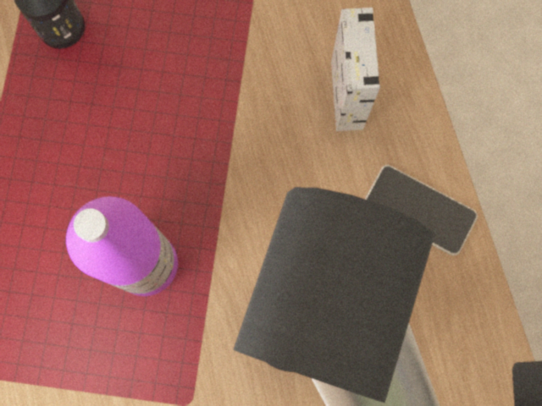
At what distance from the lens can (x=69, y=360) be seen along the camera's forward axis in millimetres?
970

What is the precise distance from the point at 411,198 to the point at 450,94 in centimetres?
85.2

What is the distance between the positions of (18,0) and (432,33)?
1141mm

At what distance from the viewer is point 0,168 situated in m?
1.024

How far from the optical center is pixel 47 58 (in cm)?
105.8

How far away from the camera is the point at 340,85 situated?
3.135 ft

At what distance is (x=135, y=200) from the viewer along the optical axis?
101.4 centimetres

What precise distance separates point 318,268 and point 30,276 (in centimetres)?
69.5

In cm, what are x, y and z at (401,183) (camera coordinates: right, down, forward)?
(18.2, -2.8, 101.0)

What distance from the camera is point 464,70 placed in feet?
5.875

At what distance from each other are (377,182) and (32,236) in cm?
48.4

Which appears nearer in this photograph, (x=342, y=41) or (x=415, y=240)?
(x=415, y=240)

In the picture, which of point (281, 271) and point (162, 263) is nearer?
point (281, 271)

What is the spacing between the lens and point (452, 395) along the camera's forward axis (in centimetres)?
95.9

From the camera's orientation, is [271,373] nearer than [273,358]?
No

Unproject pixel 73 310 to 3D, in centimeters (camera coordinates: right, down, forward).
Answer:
(-26.8, 14.6, 98.3)

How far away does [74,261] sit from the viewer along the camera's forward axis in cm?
76.0
